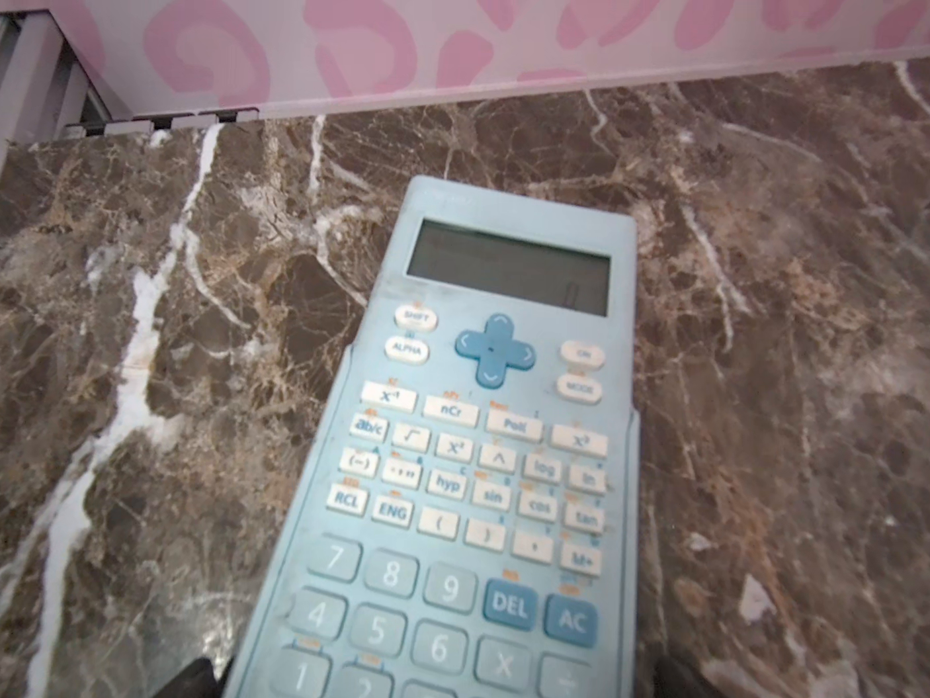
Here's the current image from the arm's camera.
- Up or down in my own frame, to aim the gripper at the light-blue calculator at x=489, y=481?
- Up.
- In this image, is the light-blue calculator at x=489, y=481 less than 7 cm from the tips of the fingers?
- Yes.
